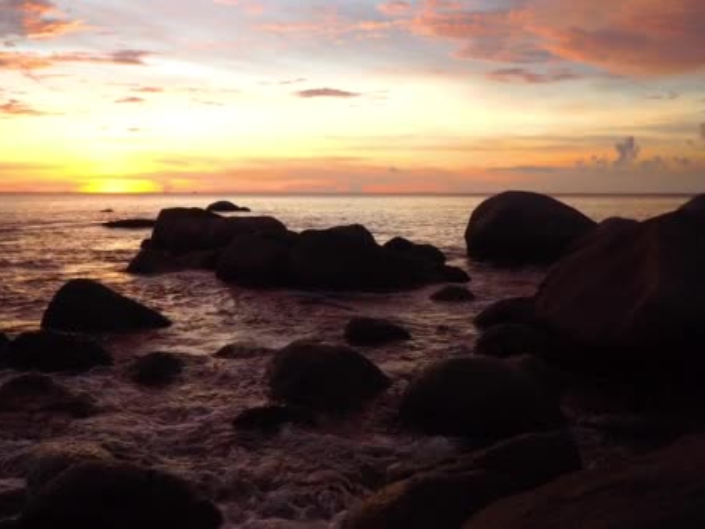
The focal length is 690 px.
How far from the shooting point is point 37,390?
8082mm

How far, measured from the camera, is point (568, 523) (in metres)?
3.66

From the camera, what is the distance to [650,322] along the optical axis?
820 centimetres

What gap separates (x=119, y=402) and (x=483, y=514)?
5188 mm

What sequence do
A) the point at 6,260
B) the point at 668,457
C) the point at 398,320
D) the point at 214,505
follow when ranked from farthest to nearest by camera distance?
the point at 6,260 → the point at 398,320 → the point at 214,505 → the point at 668,457

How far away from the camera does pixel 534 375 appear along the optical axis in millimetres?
7676

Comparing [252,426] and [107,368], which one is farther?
[107,368]

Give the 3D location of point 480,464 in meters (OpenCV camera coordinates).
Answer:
(0.96, 1.51, 5.16)

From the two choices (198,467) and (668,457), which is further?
(198,467)

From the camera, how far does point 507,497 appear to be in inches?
175

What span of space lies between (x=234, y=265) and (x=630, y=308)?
12.7 m

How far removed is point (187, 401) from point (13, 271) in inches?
640

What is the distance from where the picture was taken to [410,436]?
691cm

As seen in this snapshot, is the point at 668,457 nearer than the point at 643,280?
Yes

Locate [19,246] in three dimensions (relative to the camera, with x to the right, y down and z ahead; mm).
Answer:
(-15414, -821, 31978)

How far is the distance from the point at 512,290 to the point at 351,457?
39.7ft

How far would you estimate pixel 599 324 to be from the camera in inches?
347

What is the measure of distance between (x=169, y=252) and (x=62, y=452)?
910 inches

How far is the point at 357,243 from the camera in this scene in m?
18.3

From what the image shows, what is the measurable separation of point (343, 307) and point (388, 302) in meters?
1.21

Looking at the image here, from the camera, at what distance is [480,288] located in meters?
18.1

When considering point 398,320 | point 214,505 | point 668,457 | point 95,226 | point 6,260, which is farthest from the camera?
point 95,226

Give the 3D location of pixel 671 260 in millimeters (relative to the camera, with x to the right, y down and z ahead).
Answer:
(3910, -47, 8354)
